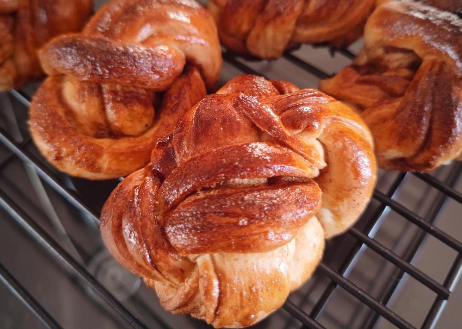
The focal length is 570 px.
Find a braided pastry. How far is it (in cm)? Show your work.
Location: (241, 198)
Edges: (143, 276), (352, 112)
Span in the image = sqrt((352 - 143)^2 + (276 - 112)^2) = 266 px
Physical span: about 9.5 cm
Depth = focal length * physical span / span in the image = 570 * 9.5 / 266 = 20.4 cm
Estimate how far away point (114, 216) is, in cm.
21.5
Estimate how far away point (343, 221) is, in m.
0.228
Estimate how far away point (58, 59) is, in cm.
24.8
